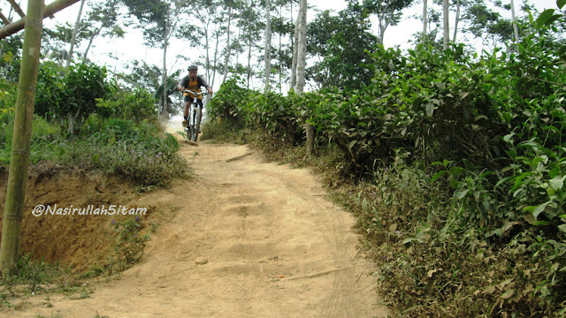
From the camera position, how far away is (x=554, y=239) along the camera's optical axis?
2.91 metres

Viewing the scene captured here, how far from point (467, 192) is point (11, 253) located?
3913 mm

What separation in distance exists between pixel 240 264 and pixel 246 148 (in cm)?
483

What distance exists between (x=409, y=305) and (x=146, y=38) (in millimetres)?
32265

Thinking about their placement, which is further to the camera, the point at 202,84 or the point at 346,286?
the point at 202,84

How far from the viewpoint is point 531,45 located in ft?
11.5

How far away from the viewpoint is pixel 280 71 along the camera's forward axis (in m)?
26.0

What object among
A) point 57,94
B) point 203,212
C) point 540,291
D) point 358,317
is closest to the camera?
point 540,291

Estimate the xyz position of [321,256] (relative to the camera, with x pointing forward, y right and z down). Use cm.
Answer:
(404, 38, 97)

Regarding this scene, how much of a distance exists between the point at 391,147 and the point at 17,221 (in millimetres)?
3954

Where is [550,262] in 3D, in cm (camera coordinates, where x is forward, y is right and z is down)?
(262, 171, 67)

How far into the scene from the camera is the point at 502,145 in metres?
3.66

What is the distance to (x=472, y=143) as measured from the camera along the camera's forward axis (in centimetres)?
371

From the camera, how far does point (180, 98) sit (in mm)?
39906

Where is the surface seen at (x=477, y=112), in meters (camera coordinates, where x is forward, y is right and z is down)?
(3.60, 1.71, -0.41)

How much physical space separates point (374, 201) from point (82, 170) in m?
3.62

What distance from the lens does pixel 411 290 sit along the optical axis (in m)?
3.05

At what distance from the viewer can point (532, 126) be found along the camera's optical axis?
3346mm

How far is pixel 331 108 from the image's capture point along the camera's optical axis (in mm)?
5625

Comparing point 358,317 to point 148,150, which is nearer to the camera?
point 358,317

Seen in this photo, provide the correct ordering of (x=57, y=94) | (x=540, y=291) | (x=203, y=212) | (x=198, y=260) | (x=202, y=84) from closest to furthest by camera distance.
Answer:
(x=540, y=291) < (x=198, y=260) < (x=203, y=212) < (x=57, y=94) < (x=202, y=84)

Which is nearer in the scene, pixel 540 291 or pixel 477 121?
pixel 540 291

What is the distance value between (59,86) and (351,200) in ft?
15.5
